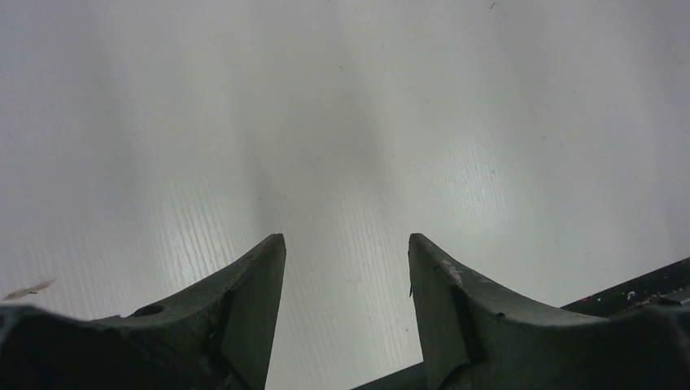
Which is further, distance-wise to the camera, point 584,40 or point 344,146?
point 584,40

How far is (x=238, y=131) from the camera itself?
0.897 feet

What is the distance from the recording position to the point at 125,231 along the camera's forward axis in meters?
0.253

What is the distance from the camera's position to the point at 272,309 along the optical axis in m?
0.122

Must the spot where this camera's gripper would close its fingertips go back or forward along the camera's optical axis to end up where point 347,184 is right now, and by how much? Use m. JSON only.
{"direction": "forward", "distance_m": 0.146}

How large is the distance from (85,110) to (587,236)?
0.460 metres

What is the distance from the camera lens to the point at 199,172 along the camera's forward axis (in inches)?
10.46

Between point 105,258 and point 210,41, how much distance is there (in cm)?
17.9

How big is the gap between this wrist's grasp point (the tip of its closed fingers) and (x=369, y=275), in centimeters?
16.0

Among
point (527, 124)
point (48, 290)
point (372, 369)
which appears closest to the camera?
point (48, 290)

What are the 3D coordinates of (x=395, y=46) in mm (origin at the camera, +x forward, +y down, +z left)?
(307, -131, -39)

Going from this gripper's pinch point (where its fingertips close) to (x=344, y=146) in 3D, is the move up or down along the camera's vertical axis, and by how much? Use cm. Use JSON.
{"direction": "up", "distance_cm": 6.0}

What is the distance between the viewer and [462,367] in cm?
7.9

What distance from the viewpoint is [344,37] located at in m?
0.296

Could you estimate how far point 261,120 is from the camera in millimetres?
278

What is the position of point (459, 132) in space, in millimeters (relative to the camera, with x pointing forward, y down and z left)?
(324, -59, -100)

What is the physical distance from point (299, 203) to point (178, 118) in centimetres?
11.1

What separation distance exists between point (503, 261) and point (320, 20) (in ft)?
0.896

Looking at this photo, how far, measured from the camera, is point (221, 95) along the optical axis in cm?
27.0

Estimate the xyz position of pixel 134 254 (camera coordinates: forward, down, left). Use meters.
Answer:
(0.254, 0.043, 0.157)

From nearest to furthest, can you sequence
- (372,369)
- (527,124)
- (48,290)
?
(48,290)
(372,369)
(527,124)

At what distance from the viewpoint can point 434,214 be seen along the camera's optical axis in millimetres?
317

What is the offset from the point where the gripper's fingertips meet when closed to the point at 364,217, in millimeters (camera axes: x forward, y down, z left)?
(150, -1, -13)

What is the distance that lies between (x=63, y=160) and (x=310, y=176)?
0.569 ft

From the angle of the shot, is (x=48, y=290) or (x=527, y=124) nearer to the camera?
(x=48, y=290)

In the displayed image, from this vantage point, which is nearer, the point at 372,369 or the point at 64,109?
the point at 64,109

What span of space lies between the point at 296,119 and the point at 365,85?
0.219 feet
